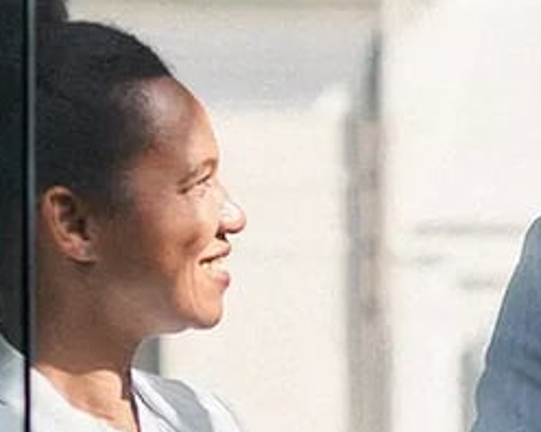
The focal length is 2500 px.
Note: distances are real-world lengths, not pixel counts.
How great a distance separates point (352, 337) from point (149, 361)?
257 millimetres

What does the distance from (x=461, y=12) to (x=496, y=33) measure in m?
0.05

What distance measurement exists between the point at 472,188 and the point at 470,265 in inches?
3.8

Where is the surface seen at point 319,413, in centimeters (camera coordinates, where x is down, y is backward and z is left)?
(25, -311, -6)

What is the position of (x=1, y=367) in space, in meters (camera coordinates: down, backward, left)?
(0.19, -3.16, 0.34)

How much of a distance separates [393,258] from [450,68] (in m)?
0.25

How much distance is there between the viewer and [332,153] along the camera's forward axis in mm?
3112

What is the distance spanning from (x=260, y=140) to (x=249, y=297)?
0.20m

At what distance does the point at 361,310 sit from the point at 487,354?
174mm

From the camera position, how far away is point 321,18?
10.3 feet

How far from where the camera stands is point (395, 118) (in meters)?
3.13

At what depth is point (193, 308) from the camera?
3.14 metres

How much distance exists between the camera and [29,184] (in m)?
3.15

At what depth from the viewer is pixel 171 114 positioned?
314 centimetres

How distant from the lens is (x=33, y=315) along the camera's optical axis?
3.16 metres

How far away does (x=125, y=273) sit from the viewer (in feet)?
10.3

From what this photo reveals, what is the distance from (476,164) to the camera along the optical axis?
123 inches

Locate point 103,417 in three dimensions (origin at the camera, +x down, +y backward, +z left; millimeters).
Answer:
(255, -3164, 210)
